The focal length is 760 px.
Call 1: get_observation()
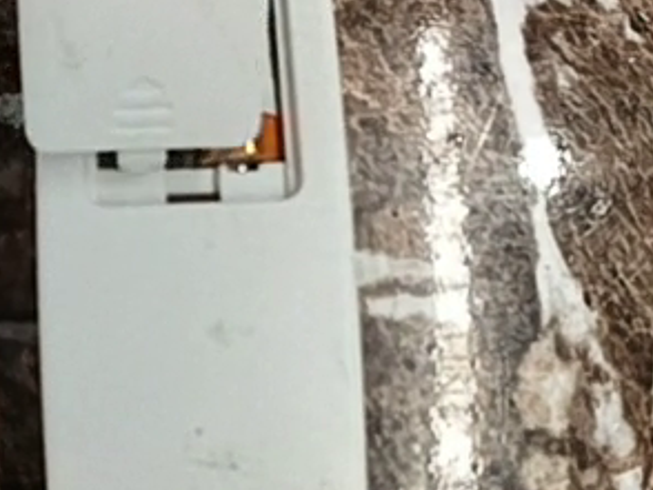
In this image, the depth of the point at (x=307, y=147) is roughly 8.5cm.
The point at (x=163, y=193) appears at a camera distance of 8.1cm.
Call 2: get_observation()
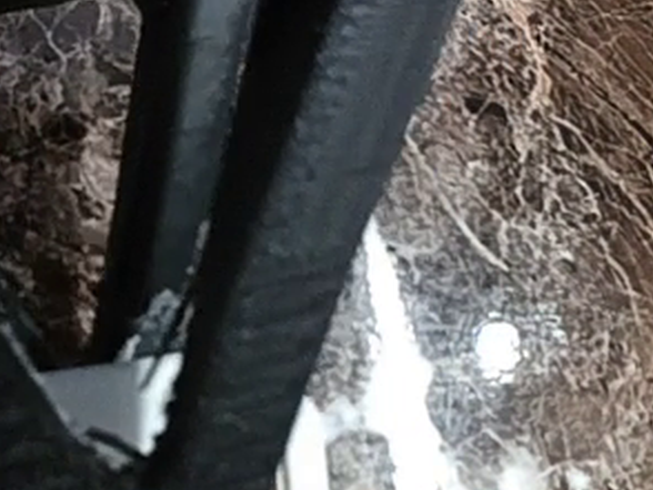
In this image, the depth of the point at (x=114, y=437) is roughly 8.6cm.
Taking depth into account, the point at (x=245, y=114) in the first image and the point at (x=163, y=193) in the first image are 1.4cm apart.
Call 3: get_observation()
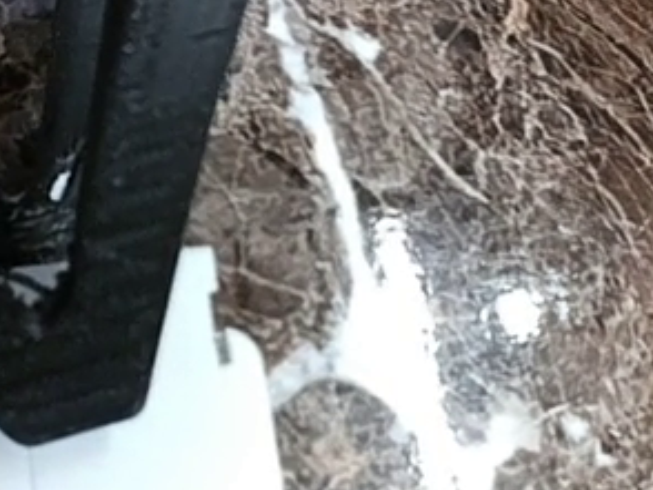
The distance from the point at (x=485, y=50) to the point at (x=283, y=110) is 4.5cm.
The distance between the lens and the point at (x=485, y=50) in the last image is 14.7cm.
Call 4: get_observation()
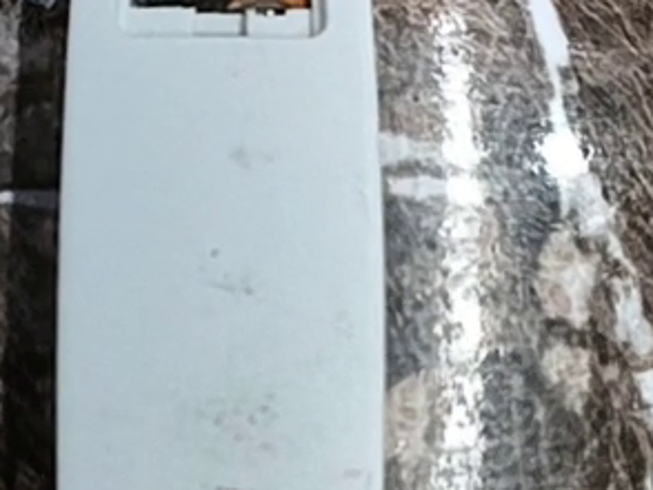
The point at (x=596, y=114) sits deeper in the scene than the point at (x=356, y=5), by 3.0cm.
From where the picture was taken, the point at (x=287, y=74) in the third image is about 13.5cm away.
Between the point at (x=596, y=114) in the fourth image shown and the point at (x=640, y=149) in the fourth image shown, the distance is 1.0cm.
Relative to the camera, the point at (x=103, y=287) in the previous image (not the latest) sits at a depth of 6.8cm.
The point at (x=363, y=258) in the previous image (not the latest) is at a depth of 12.4cm.
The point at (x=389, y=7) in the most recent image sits 11.0cm from the camera.
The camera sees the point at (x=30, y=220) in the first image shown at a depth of 9.7cm.
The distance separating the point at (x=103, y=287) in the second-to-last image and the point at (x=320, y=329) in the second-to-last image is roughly 5.5cm.
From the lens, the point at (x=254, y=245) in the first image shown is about 8.2cm away.
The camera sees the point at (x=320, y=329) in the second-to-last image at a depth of 11.8cm.
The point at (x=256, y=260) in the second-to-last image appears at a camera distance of 12.0cm.
